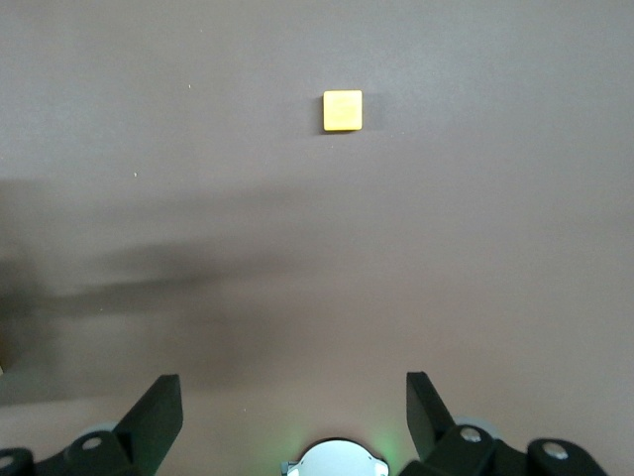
**The spot at pixel (428, 401) or the spot at pixel (103, 233), which one's closer?**
spot at pixel (428, 401)

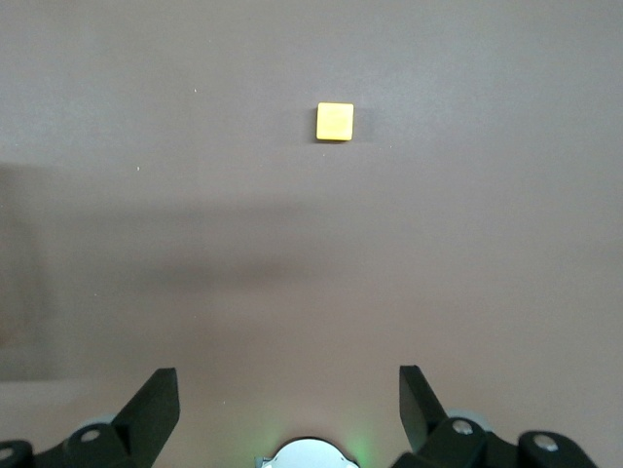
**The spot at pixel (531, 43) or the spot at pixel (131, 389), which one's closer?**
spot at pixel (531, 43)

